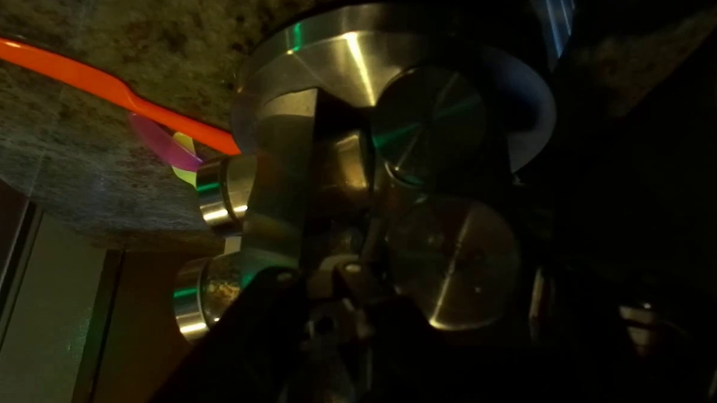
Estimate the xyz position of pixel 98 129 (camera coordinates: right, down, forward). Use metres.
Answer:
(-0.183, -0.051, 0.310)

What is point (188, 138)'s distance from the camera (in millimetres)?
316

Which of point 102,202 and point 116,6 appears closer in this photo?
point 116,6

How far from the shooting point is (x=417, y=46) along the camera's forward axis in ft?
0.617

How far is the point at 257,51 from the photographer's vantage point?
0.701ft

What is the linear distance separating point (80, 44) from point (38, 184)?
22.9cm

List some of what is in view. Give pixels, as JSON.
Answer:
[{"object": "bottom lid", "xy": [431, 125]}]

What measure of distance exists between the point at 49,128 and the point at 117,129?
0.047 m

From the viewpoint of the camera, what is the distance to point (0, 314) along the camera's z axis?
57.5cm

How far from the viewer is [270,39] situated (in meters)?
0.208

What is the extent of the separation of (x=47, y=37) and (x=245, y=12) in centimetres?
10.7

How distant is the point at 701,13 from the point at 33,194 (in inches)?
20.74

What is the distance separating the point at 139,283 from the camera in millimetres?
582

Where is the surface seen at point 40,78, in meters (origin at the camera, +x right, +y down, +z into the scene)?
(-0.186, -0.072, 0.258)

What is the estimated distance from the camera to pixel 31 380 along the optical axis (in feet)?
1.819

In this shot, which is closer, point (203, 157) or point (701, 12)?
point (701, 12)

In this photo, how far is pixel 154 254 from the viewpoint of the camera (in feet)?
1.950

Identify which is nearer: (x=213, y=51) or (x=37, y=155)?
(x=213, y=51)
